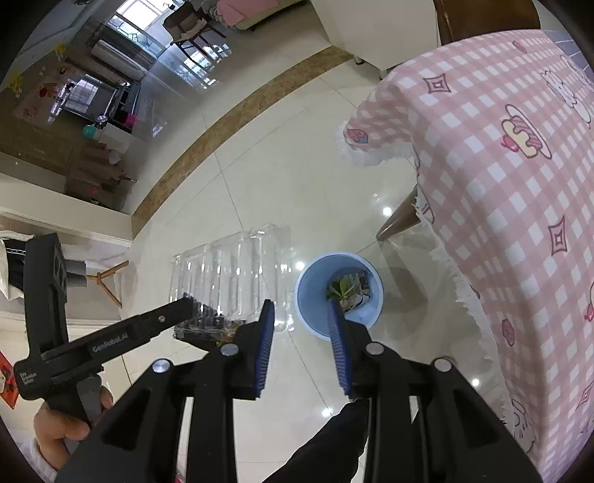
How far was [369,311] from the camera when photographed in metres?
0.729

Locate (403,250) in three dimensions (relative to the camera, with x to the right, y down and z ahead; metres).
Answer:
(0.378, 0.008, 0.778)

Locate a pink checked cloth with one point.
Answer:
(501, 148)

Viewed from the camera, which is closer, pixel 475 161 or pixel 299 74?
pixel 475 161

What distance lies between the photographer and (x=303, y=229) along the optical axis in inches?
37.17

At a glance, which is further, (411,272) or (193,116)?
(193,116)

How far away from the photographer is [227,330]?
0.173 m

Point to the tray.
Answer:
[230, 275]

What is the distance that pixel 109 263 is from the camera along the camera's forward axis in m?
1.581

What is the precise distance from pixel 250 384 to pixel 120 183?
286.5 centimetres

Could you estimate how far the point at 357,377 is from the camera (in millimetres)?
68

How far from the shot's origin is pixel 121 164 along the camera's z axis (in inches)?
80.34

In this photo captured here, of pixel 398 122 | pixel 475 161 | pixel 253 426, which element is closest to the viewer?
pixel 475 161

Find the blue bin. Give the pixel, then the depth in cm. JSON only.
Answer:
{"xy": [307, 275], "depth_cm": 66.2}

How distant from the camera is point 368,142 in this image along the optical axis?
10.85 inches

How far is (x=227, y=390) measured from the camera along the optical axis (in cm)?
6.0

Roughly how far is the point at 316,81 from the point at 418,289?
47.81 inches

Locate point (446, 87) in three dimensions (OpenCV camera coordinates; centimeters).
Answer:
(11.6, -12.7, 11.9)

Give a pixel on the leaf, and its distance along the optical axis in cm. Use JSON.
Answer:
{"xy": [343, 287], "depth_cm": 78.4}

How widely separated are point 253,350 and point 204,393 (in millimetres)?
29

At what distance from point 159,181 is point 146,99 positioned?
239.5 centimetres
